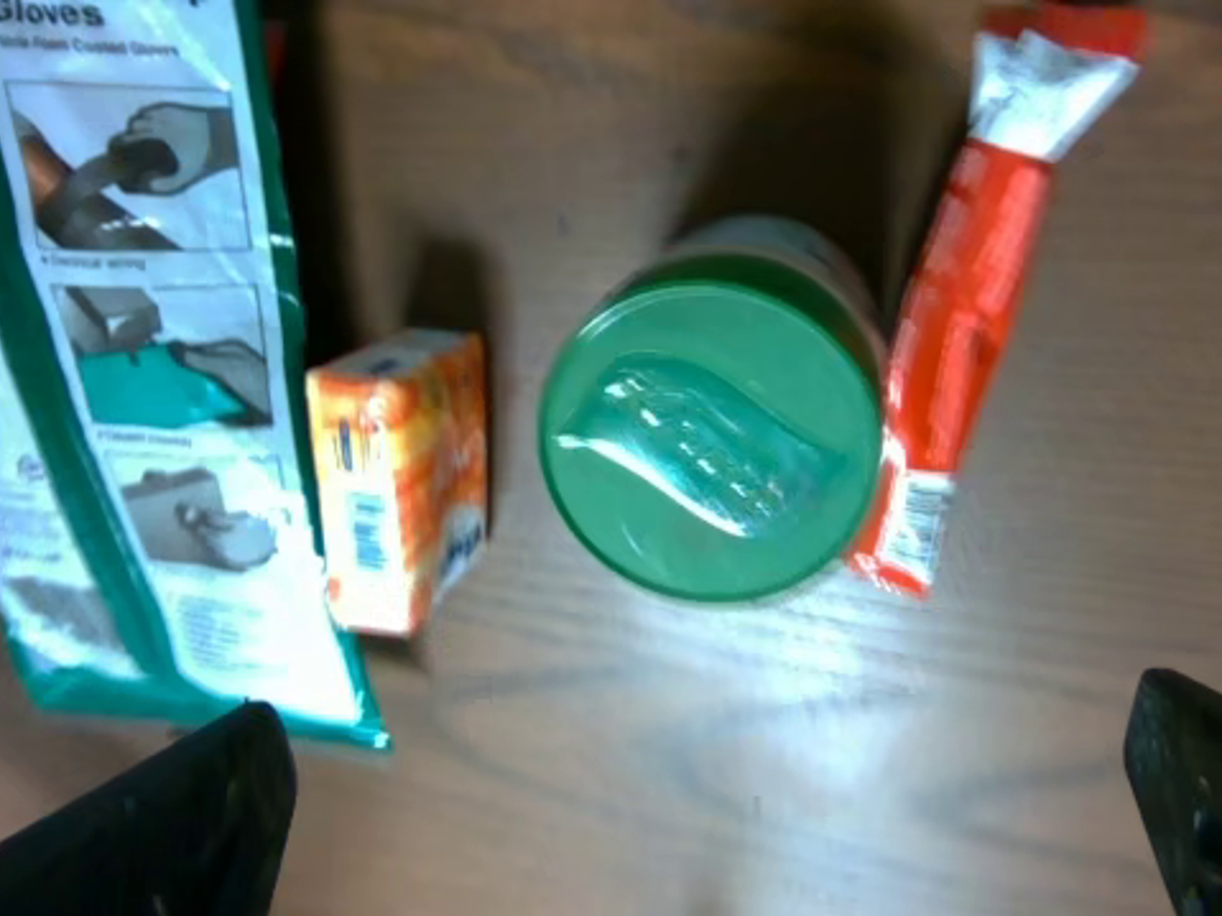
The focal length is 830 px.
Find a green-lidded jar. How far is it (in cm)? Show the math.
Location: (710, 419)
Endpoints: (542, 409), (878, 409)
Size in pixels = 878 - 542 = 336 px
True size: about 6.2 cm
Depth = focal length * true size / size in pixels = 830 * 6.2 / 336 = 15.3 cm
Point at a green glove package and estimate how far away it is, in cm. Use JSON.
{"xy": [93, 317], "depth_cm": 21.3}
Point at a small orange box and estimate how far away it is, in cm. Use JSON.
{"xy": [399, 396], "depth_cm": 20.6}
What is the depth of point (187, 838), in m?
0.08
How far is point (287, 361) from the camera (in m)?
0.22
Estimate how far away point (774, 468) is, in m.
0.15
